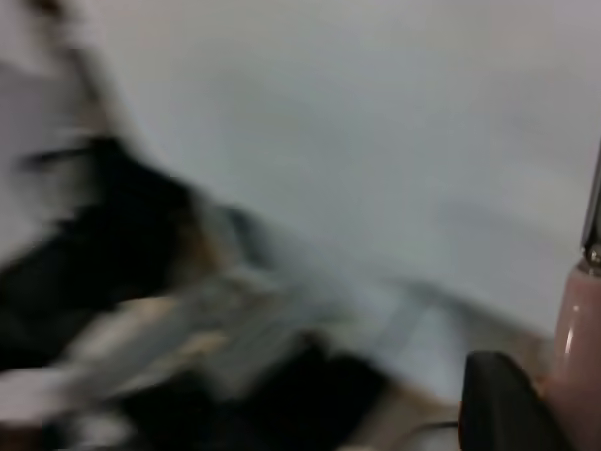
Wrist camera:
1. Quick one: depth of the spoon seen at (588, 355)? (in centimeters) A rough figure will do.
Depth: 10cm.
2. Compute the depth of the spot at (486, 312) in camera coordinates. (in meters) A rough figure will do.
About 0.42m.
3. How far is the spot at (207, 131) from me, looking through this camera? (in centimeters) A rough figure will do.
Maybe 59cm.
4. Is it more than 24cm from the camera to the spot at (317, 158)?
Yep
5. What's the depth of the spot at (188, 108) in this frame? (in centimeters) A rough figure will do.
I'd say 60cm.
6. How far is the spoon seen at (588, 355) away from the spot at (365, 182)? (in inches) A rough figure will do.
It's about 14in.
